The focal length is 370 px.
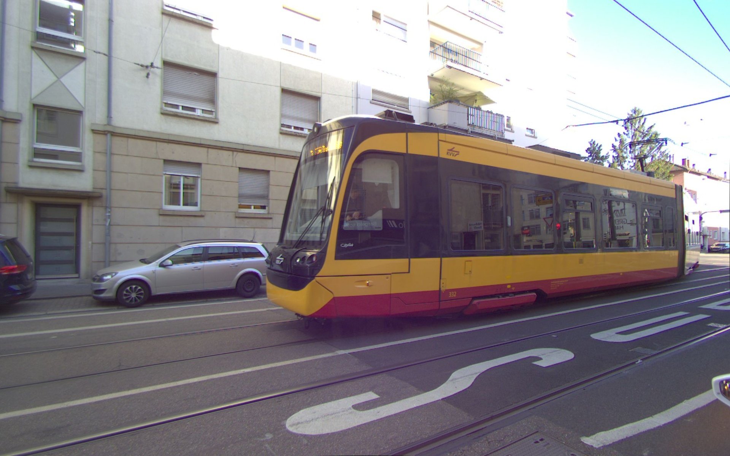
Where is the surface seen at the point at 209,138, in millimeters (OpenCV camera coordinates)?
(-5620, -3137, 13268)

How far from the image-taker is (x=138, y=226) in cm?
1218

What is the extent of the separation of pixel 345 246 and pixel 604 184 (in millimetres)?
7918

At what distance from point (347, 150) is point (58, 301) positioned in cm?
791

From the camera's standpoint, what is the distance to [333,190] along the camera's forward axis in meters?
7.69

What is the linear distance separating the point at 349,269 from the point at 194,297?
599 centimetres

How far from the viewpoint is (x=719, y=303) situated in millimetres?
8400

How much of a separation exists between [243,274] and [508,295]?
6.83 meters

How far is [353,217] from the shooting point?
5574mm

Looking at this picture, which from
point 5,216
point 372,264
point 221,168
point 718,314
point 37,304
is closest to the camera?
point 372,264

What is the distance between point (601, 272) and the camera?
9.25 metres

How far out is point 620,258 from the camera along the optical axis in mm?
9834

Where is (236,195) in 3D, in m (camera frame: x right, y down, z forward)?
(-4.95, -1.28, 14.10)

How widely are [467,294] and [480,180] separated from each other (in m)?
2.01

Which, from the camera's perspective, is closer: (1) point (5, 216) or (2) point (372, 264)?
(2) point (372, 264)

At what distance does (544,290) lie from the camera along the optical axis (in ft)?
28.3

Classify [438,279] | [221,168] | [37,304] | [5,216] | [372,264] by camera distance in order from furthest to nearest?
[221,168]
[5,216]
[37,304]
[438,279]
[372,264]

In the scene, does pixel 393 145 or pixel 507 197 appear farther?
pixel 507 197

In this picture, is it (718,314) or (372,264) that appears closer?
(372,264)

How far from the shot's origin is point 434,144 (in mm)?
6176

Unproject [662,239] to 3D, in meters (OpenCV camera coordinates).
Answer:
(9.15, 0.25, 11.60)

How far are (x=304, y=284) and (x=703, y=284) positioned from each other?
12925 millimetres

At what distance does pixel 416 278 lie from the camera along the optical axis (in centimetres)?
598
